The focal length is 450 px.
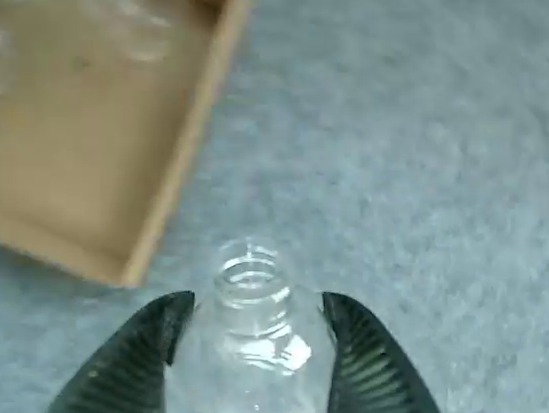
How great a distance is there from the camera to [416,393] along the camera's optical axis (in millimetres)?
87

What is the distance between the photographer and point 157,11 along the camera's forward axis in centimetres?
24.1

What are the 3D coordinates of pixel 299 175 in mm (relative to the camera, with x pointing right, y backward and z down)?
(14, -259, -17)

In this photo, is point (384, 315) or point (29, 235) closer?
point (29, 235)

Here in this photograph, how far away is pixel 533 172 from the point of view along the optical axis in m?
0.277

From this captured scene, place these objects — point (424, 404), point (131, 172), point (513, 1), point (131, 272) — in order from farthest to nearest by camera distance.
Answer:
1. point (513, 1)
2. point (131, 172)
3. point (131, 272)
4. point (424, 404)

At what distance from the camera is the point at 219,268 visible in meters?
0.256

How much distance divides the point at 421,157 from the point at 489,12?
91 millimetres

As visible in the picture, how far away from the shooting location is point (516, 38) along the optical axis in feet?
0.882

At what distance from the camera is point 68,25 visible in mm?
236

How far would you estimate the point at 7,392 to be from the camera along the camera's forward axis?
9.72 inches

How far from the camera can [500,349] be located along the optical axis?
0.922ft

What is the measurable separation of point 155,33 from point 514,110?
8.26 inches

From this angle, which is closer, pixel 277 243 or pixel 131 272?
pixel 131 272

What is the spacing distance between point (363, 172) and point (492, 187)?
3.14 inches

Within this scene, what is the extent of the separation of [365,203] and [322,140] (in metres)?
0.045

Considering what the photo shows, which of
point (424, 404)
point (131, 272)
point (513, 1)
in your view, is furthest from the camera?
point (513, 1)

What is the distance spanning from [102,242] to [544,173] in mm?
262

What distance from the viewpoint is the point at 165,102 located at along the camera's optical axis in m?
0.246

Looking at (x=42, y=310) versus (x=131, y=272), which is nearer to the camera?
(x=131, y=272)

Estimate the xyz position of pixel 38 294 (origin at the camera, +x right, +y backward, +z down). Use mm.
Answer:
(-129, -246, 48)

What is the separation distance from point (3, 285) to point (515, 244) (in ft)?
0.969

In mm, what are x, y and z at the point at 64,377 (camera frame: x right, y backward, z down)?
(-117, -250, 95)
